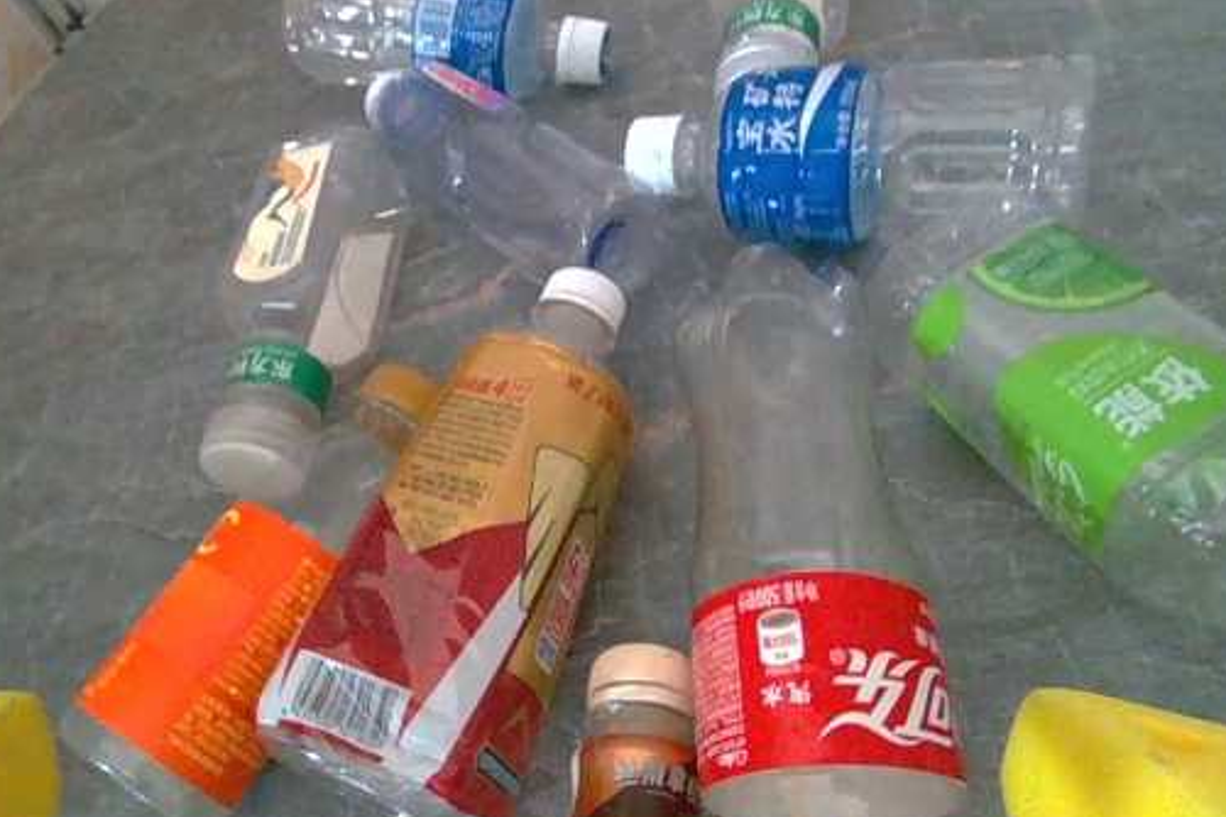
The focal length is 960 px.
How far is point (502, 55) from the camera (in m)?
0.448
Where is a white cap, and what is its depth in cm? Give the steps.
Pixel: (583, 35)
Edge pixels: (582, 18), (582, 84)
Span in the image = 84 - 18 = 66 px
Actual span ≈ 3.1 cm
Distance = focal length * actual span / span in the image = 960 * 3.1 / 66 = 45.1 cm
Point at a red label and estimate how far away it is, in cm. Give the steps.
Pixel: (818, 664)
Edge pixels: (696, 681), (943, 674)
Span in the image = sqrt((943 - 696)^2 + (681 - 674)^2) = 247 px
Actual span ≈ 5.7 cm
Distance = focal length * actual span / span in the image = 960 * 5.7 / 247 = 22.2 cm
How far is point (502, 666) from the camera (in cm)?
25.2
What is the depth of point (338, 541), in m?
0.326
